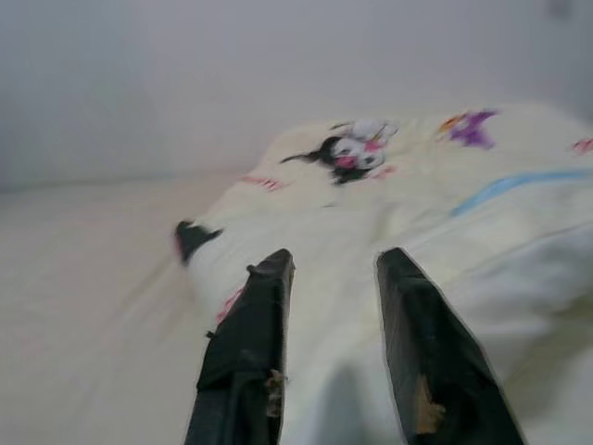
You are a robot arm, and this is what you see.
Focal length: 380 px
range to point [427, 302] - 7.5cm
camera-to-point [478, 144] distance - 64.1cm
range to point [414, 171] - 62.3cm
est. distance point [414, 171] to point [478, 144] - 12.6cm
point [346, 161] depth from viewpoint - 71.6cm
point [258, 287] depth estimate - 8.1cm
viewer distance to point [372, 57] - 78.1cm
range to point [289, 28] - 80.5cm
